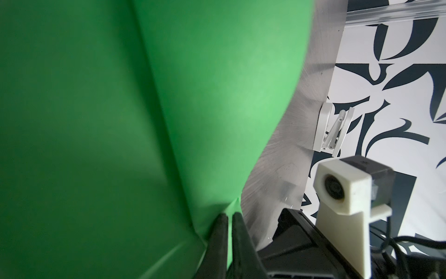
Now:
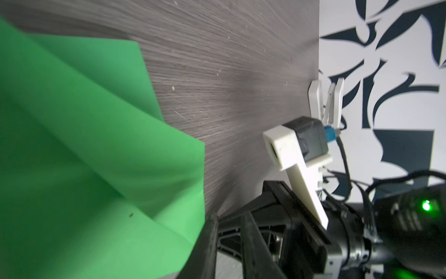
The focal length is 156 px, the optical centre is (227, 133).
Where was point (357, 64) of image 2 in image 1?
[363, 99]
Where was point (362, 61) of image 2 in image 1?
[368, 97]
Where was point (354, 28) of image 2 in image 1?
[367, 65]
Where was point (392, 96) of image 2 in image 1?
[388, 137]
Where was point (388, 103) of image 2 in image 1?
[383, 142]
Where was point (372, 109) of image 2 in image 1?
[367, 144]
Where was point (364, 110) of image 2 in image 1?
[359, 143]
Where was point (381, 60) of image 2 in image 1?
[385, 101]
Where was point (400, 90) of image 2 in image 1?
[396, 133]
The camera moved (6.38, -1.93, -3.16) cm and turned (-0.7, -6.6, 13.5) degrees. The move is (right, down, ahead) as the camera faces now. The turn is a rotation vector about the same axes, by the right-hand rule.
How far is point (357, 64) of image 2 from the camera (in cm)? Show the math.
Same point in image 1: (363, 99)
Lens distortion: small
Without the rotation = (363, 99) rotated by (0.7, 6.6, -13.5) degrees = (385, 56)
Disparity in x = 385 - 357 = 28 px
Pixels from centre = 385 - 227 = 158 px
Depth = (focal length * move right - pixels from centre * move ahead) / disparity = (156 * 6.38 - 158 * (-3.16)) / 28 = (995.28 - (-499.28)) / 28 = 1494.56 / 28 = 53.4 cm
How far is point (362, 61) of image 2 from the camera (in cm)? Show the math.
Same point in image 1: (368, 97)
Lens distortion: small
Without the rotation = (368, 97) rotated by (0.7, 6.6, -13.5) degrees = (390, 52)
Disparity in x = 390 - 362 = 28 px
Pixels from centre = 390 - 227 = 163 px
Depth = (focal length * move right - pixels from centre * move ahead) / disparity = (156 * 6.38 - 163 * (-3.16)) / 28 = (995.28 - (-515.08)) / 28 = 1510.36 / 28 = 53.9 cm
